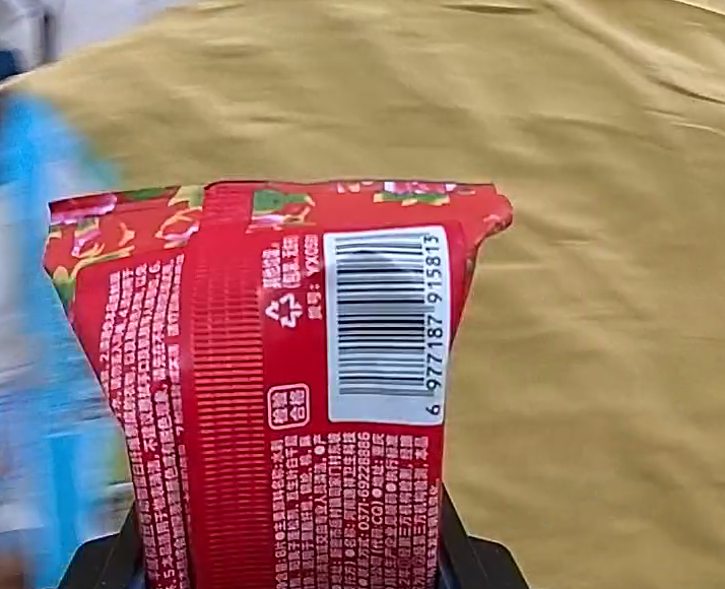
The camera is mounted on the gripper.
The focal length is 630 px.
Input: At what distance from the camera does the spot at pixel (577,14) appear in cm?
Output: 34.2 cm
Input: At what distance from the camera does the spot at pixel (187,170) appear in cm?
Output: 35.6 cm
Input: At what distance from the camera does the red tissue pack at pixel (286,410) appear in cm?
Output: 8.9 cm
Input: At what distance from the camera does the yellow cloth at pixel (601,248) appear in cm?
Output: 30.7 cm
